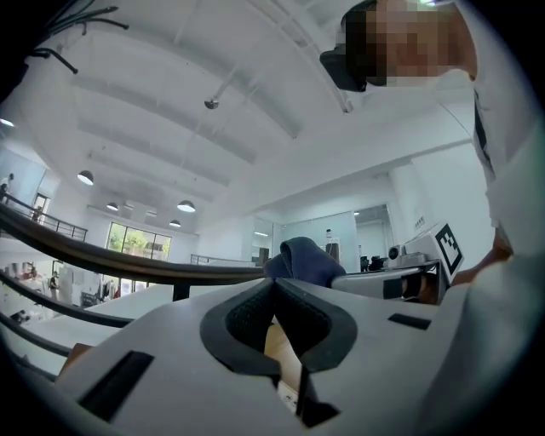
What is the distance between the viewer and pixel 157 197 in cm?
484.8

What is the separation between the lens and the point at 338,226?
4.701 metres

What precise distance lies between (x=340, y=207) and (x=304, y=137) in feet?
9.565

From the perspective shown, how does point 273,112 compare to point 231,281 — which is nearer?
point 231,281

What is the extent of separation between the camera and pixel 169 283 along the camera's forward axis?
1.110 ft

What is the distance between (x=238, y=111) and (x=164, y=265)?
382.0cm

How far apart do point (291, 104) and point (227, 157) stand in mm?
2739

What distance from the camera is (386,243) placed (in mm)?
3928

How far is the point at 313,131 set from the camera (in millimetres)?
3082

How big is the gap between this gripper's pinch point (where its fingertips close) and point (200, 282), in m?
0.458

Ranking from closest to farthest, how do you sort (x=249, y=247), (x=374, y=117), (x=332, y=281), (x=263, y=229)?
(x=332, y=281)
(x=374, y=117)
(x=249, y=247)
(x=263, y=229)

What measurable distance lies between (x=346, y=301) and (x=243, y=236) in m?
4.798

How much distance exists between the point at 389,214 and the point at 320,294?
5236 millimetres

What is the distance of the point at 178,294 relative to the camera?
0.366 meters

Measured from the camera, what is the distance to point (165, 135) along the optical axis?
2884 millimetres

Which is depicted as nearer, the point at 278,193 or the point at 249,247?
the point at 278,193

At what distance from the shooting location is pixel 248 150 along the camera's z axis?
4071mm

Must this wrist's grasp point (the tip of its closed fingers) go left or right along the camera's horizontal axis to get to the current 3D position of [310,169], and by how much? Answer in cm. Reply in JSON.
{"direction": "right", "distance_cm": 83.3}

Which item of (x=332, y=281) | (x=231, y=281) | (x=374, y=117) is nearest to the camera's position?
(x=332, y=281)

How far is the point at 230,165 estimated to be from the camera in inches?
182.05

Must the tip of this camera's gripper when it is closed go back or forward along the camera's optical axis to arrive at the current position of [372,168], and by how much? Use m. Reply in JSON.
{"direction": "forward", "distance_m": 1.752}

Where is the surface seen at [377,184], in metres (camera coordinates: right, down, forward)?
(3.831, -1.275, 3.957)

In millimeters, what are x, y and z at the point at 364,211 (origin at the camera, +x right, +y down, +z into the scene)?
(3525, -276, 4478)

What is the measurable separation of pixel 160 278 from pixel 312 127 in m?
4.239

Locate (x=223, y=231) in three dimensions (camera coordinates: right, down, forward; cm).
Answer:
(-219.1, 54.4, 531.9)

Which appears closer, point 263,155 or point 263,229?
point 263,155

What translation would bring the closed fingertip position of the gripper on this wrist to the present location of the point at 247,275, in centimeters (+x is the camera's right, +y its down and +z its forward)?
(-13.4, 21.3, 45.6)
